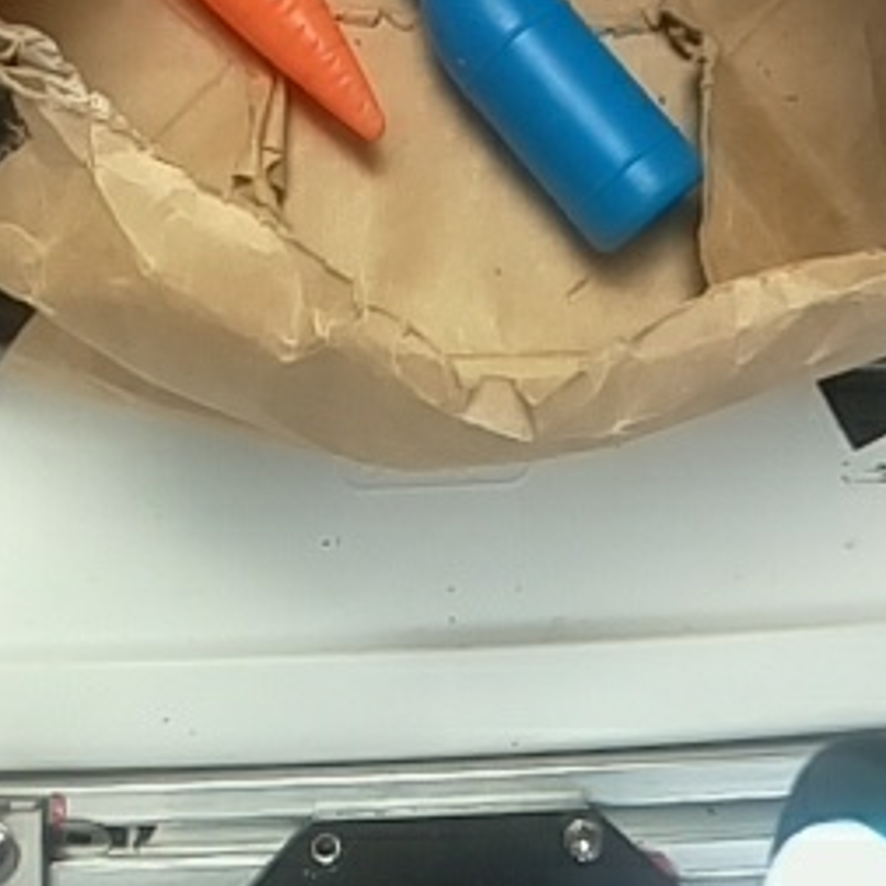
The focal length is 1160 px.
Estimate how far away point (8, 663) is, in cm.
28.6
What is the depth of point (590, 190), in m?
0.27
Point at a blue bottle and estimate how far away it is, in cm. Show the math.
Pixel: (583, 124)
Endpoints: (462, 91), (567, 4)
Size in the image = √((567 - 462)² + (91 - 4)²) = 136 px
Real size ≈ 3.2 cm
Distance = focal length × real size / size in the image = 1160 × 3.2 / 136 = 27.3 cm
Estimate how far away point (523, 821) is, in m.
0.27
